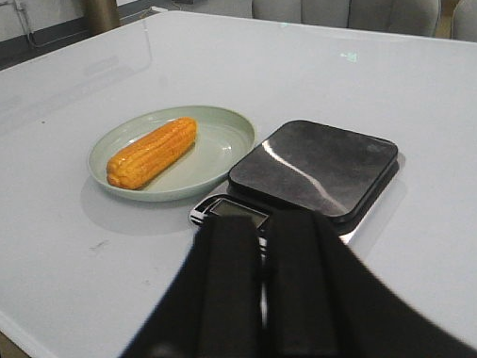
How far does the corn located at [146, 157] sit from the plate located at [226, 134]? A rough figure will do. 12 centimetres
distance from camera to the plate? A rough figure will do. 60 centimetres
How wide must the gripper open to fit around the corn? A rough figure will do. 4 centimetres
